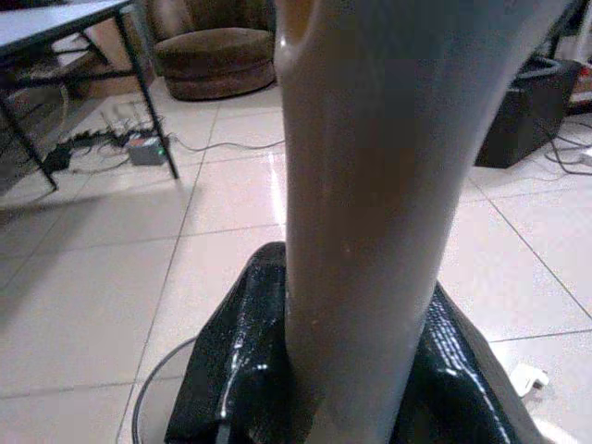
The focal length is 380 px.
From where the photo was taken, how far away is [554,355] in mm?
795

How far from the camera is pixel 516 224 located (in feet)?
3.610

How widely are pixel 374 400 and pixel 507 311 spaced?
976 millimetres

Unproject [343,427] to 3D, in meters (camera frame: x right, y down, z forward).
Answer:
(0.008, 0.033, 0.062)

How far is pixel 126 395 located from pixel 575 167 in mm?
1498

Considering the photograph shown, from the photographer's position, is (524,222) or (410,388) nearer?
(410,388)

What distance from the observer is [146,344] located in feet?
3.042

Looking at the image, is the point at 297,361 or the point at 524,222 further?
the point at 524,222

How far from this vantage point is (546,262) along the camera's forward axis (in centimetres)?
98.1

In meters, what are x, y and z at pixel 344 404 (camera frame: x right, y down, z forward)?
(0.007, 0.028, 0.058)

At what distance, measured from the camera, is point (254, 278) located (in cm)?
6.5

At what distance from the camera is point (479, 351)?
5.8 centimetres

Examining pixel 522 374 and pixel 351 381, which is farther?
pixel 522 374

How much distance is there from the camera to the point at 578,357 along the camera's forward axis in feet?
2.577

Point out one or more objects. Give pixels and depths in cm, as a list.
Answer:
- handle [370,184]: 5.2 cm

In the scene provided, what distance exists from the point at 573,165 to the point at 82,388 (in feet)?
5.244

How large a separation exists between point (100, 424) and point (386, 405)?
93.5 cm

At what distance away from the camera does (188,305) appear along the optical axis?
1.006m
